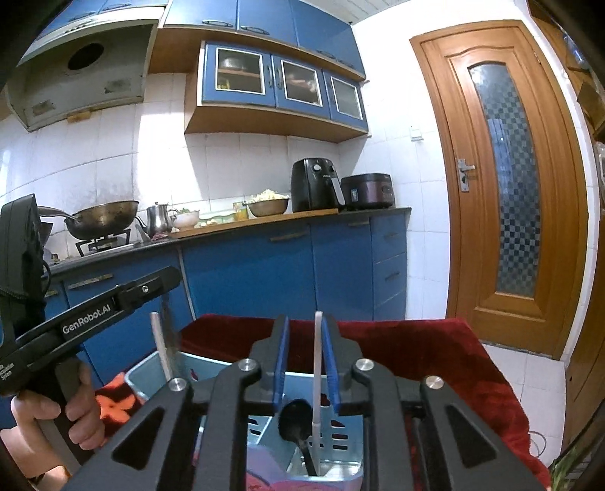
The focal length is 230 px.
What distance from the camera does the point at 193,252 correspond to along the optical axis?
601 millimetres

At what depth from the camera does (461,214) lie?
1.027m

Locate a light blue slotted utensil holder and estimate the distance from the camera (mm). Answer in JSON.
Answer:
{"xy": [340, 442], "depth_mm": 148}

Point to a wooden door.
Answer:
[502,181]

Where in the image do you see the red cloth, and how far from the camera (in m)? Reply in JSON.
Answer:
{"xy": [415, 348], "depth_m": 0.300}

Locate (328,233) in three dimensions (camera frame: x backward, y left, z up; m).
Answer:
(-0.915, -0.102, 0.114)

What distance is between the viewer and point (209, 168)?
1.053 m

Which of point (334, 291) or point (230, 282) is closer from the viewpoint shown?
point (230, 282)

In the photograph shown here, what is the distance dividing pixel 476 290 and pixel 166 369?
1.397 m

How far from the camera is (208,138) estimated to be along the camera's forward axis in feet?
3.358

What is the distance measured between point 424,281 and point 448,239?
0.313 m

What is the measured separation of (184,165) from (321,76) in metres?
0.932

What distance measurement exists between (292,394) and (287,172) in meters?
1.359

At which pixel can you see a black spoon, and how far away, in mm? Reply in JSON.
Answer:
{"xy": [297, 417], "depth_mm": 136}

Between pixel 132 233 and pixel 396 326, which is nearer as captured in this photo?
pixel 396 326

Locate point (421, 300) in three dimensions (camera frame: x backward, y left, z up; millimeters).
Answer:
(-1344, -758, -245)

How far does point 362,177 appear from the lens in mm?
1204

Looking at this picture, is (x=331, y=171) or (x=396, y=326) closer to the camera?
(x=396, y=326)

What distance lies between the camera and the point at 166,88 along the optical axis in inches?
31.96

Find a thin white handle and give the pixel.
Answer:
(317, 359)

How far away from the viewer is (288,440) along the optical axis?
0.128 meters

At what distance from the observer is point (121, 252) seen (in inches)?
17.81
